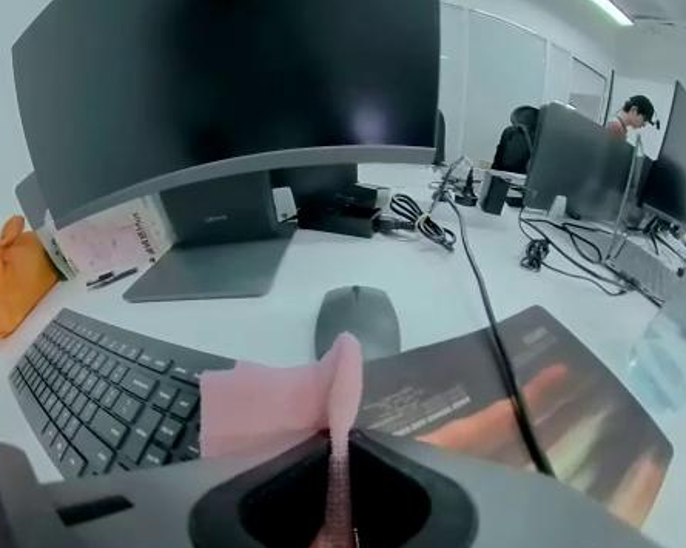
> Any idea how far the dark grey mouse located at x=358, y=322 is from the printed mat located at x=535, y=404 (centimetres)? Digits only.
14
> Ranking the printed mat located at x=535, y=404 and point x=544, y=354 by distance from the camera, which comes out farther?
point x=544, y=354
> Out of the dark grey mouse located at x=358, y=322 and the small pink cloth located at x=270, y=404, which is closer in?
small pink cloth
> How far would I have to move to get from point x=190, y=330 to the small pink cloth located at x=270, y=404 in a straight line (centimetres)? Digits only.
14
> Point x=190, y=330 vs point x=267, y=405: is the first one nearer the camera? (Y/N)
N.
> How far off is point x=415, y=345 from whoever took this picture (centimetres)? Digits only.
18
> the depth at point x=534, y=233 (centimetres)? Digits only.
37
